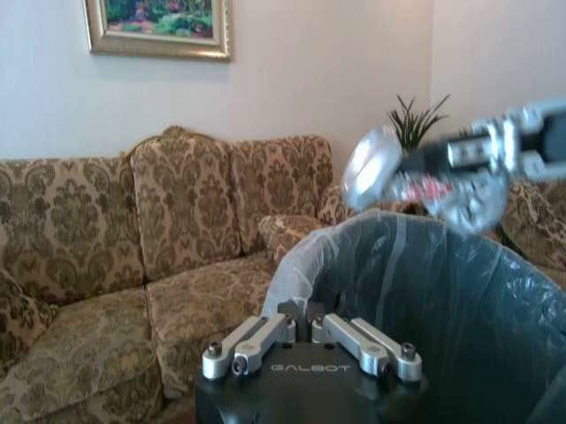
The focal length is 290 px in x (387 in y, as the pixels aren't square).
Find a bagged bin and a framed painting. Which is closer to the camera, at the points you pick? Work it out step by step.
Bagged bin: pixel (482, 315), depth ≈ 28.4 cm
Framed painting: pixel (170, 28), depth ≈ 172.1 cm
Depths: 28.4 < 172.1
Closer to the camera: bagged bin
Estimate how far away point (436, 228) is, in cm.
30.0
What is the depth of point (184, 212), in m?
1.550
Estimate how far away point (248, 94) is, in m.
2.012
